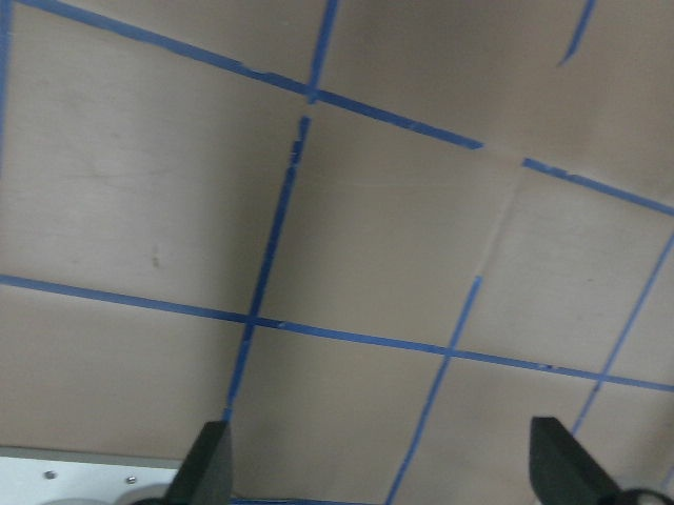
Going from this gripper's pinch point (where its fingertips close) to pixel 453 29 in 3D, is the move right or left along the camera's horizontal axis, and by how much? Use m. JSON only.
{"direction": "right", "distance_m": 0.095}

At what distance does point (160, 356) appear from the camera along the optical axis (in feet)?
1.639

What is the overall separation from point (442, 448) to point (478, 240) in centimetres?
31.2

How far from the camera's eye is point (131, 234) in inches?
17.46

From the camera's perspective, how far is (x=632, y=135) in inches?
22.84

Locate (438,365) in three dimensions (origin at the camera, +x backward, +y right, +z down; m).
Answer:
(-0.630, 0.127, 0.143)

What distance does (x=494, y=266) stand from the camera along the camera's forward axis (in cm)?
59.7

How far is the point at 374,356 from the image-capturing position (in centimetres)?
58.8

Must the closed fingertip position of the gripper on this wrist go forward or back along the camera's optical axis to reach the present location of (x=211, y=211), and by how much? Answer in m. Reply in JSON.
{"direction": "forward", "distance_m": 0.298}

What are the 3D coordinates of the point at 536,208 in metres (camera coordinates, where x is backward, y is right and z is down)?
(-0.581, 0.234, -0.054)

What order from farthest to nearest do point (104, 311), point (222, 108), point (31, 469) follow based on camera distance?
point (31, 469), point (104, 311), point (222, 108)

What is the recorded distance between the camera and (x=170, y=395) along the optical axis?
0.521 m

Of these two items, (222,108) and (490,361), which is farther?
(490,361)

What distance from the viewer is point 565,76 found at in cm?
52.0

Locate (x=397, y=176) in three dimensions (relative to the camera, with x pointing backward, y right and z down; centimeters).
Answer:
(-50.4, 5.9, -8.1)

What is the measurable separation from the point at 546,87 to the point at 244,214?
1.127ft

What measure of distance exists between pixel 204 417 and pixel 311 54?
15.62 inches

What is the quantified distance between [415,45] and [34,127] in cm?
33.5

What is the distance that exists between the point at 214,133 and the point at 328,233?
149 mm

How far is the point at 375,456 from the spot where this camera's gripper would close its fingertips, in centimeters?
53.9

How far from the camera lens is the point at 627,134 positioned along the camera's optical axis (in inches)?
22.74

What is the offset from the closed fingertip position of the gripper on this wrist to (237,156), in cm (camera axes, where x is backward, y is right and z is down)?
(-28.5, -10.6, -14.7)

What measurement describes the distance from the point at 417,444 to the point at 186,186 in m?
0.457

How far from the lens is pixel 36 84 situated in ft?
1.234

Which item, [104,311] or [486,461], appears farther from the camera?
[486,461]

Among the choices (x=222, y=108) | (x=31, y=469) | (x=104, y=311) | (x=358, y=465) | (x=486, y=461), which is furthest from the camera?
(x=486, y=461)
